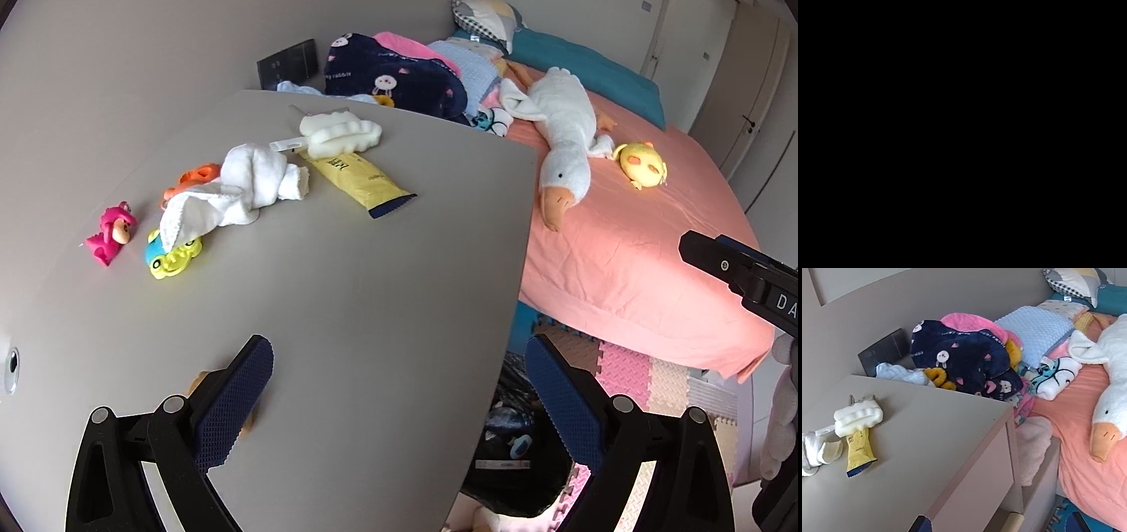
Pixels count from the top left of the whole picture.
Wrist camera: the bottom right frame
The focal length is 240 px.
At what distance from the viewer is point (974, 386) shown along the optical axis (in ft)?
1.899

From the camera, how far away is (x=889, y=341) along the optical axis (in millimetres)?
710

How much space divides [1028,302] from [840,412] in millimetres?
1334

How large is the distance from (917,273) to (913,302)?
105 mm

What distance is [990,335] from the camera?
616 mm

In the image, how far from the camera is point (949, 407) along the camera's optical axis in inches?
14.55

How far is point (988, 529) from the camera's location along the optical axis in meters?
0.503

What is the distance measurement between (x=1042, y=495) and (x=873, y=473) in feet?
1.785

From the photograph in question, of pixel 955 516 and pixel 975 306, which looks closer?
pixel 955 516

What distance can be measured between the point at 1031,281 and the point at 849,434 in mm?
1413

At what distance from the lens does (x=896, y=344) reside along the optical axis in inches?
28.69

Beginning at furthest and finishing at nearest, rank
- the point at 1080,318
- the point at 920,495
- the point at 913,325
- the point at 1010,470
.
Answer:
the point at 1080,318 → the point at 913,325 → the point at 1010,470 → the point at 920,495

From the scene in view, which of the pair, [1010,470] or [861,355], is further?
[861,355]

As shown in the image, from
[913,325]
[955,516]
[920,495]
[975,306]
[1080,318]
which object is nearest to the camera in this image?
[920,495]

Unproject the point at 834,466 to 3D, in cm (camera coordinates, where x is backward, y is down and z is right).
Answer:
(-33.0, 9.1, -20.8)

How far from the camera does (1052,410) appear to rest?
712mm

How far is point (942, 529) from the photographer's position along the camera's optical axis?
0.255m

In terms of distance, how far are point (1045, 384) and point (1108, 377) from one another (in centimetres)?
29.7

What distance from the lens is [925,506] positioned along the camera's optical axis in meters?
0.238

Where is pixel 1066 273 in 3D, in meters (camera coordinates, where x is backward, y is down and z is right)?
(-1.436, -0.940, 0.656)

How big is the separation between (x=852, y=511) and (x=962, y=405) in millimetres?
219

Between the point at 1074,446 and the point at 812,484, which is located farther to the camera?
the point at 1074,446

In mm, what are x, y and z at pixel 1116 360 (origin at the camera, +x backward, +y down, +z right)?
(-733, -172, 526)
